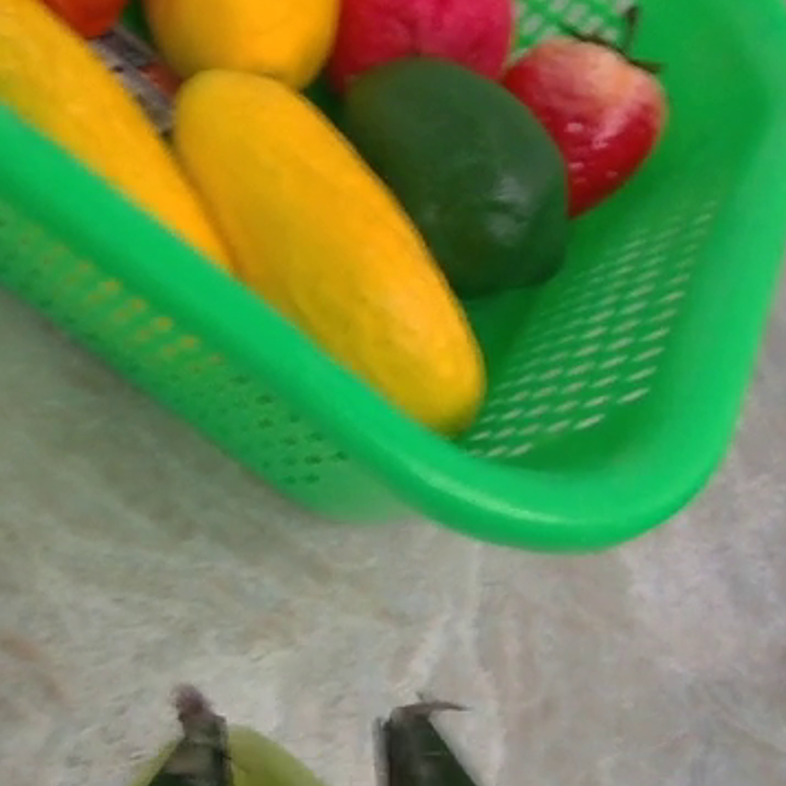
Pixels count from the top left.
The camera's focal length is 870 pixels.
Is a 0.2 m forward movement of the gripper going to undershoot the green basket near x=624, y=359 with the fingertips?
A: No
B: Yes
Answer: A
In which horizontal direction must the green basket near x=624, y=359 be translated to be centred in the frame?
A: right
B: left
Answer: B
